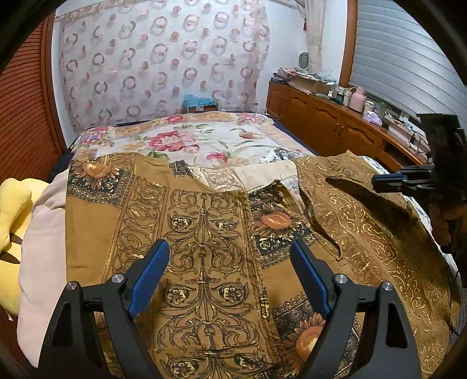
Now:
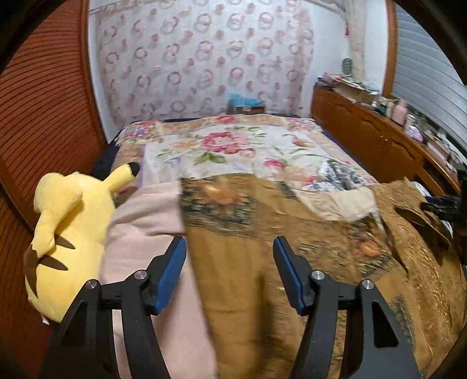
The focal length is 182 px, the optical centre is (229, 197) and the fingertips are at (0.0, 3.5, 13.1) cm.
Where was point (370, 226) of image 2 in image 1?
[280, 196]
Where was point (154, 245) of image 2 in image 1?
[51, 216]
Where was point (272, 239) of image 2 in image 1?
[139, 208]
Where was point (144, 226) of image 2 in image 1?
[50, 204]
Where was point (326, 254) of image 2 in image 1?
[205, 225]
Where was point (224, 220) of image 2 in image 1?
[93, 190]
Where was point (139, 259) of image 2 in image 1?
[39, 229]
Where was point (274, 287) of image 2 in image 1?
[124, 251]
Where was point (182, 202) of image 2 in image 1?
[68, 178]
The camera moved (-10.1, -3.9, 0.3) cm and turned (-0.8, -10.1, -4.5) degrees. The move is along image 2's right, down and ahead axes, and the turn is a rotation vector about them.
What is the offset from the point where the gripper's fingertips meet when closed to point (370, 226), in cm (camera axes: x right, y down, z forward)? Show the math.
Same point in image 1: (280, 196)
Lens distortion: too large to triangulate
Depth by eye ≈ 19.4 cm
Right of the camera ≈ 19.7 cm
Down from the camera ≈ 4.0 cm
Offset = (right, down, depth) - fingertips = (19.7, 4.0, 19.4) - (0.0, 3.5, 13.1) = (19.7, 0.5, 6.3) cm
Between the fingers? no
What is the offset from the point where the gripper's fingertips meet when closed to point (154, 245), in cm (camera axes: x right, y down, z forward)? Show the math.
Same point in image 1: (51, 216)
Lens distortion: too large to triangulate
Depth by eye ≈ 15.1 cm
Right of the camera ≈ -6.8 cm
Down from the camera ≈ 4.4 cm
Offset = (right, down, depth) - fingertips = (-6.8, 4.4, 15.1) - (0.0, 3.5, 13.1) = (-6.8, 0.9, 2.0) cm
Between the fingers? no
